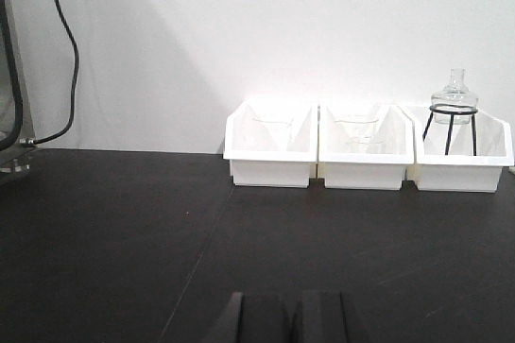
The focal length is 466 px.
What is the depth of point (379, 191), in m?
0.77
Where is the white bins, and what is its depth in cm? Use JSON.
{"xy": [364, 146], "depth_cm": 90.6}
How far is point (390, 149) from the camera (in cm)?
83.7
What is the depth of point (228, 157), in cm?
75.0
